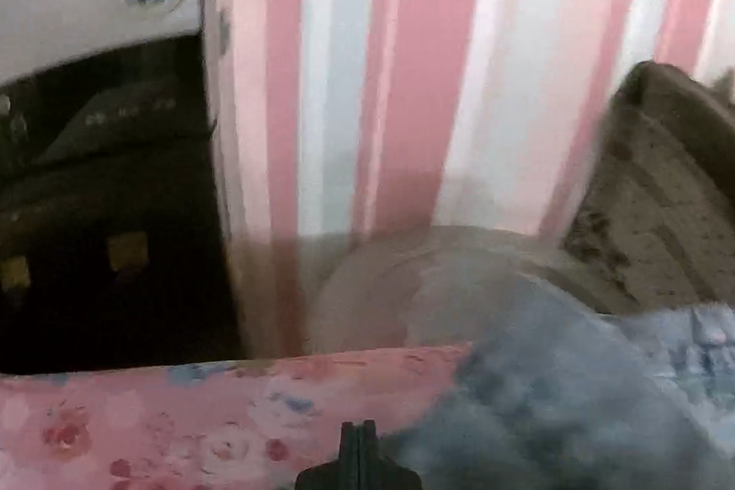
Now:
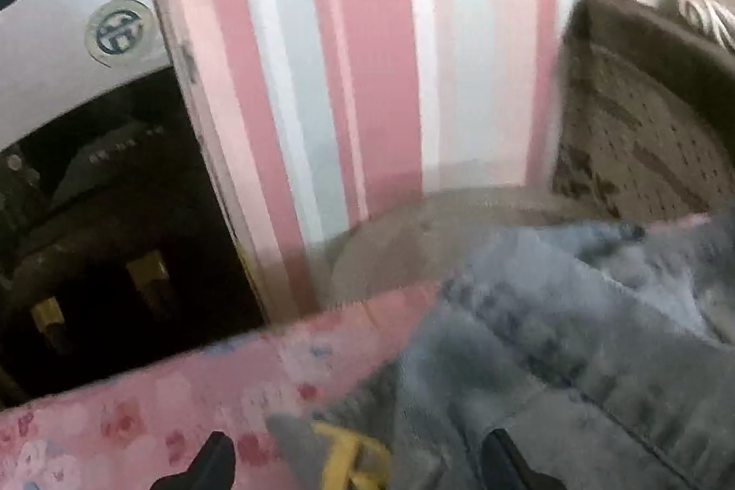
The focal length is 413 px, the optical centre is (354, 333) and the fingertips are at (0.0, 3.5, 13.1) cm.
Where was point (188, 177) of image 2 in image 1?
[191, 158]
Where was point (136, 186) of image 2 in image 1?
[133, 159]
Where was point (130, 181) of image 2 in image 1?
[127, 152]
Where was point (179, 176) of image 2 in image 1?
[181, 155]
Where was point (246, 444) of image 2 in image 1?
out of view
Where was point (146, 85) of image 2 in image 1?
[168, 47]
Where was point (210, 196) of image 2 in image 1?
[210, 181]
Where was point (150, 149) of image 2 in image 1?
[155, 122]
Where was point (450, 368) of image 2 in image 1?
[459, 481]
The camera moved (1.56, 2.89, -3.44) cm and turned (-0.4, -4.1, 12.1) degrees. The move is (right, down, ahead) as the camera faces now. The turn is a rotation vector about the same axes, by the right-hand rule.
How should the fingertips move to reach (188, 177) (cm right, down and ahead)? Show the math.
Same point in image 1: (191, 158)
Lens distortion: too large to triangulate
Depth ≈ 28.9 cm
Right of the camera ≈ -13.0 cm
Down from the camera ≈ -12.2 cm
Offset = (right, down, depth) - fingertips = (-13.0, -12.2, 28.9) - (0.0, 3.5, 13.1) = (-13.0, -15.7, 15.8) cm
Would the fingertips close on that exact spot? no
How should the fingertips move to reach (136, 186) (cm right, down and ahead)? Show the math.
Same point in image 1: (133, 159)
Lens distortion: too large to triangulate
Depth ≈ 27.6 cm
Right of the camera ≈ -17.0 cm
Down from the camera ≈ -11.5 cm
Offset = (right, down, depth) - fingertips = (-17.0, -11.5, 27.6) - (0.0, 3.5, 13.1) = (-17.0, -15.0, 14.5) cm
Would the fingertips close on that exact spot? no
